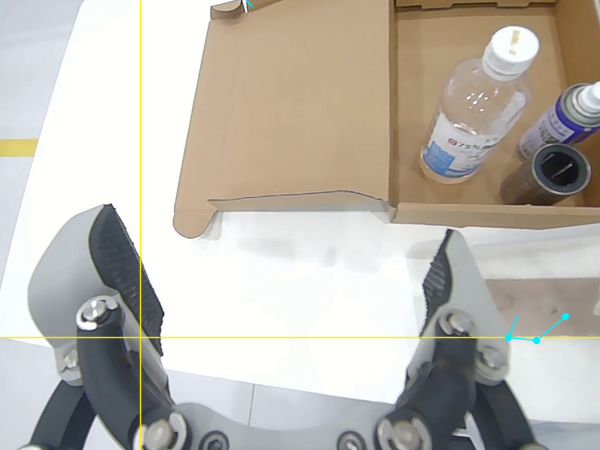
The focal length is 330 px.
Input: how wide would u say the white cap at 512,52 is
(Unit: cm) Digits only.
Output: 2.9
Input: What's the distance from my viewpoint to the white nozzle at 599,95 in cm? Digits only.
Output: 25.0
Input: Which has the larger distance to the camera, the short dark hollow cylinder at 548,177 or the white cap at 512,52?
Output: short dark hollow cylinder
